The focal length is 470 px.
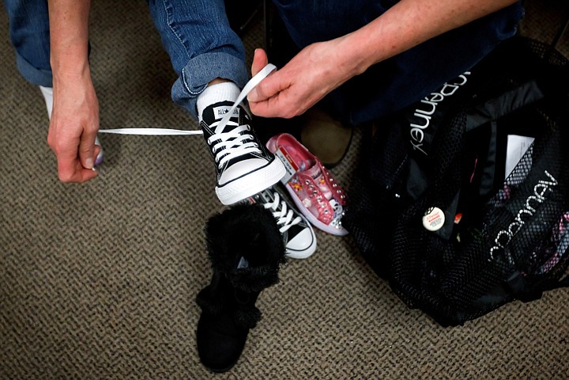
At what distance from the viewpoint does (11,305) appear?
1032mm

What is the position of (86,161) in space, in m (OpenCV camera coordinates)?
(-0.35, -0.05, 0.82)

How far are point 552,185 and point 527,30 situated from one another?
0.52m

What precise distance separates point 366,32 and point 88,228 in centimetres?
77

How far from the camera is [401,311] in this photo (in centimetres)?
101

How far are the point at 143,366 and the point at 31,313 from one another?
11.0 inches

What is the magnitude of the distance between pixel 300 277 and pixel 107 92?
67 cm

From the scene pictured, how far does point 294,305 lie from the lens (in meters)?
1.02

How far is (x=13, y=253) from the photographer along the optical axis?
106cm

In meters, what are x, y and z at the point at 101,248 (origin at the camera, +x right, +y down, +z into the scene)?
(-0.42, 0.14, 1.07)

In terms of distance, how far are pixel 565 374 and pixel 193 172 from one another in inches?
36.3

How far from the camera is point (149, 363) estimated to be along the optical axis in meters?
0.99

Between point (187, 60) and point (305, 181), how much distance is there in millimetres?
381

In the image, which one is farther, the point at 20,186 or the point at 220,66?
the point at 20,186

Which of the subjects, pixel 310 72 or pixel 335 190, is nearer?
pixel 310 72

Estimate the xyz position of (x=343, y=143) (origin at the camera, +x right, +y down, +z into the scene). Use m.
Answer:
(0.14, -0.11, 1.10)

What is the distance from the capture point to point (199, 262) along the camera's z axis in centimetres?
105

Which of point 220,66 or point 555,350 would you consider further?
point 555,350

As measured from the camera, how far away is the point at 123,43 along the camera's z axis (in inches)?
47.8

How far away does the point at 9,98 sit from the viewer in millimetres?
1175

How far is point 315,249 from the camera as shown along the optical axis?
41.4 inches
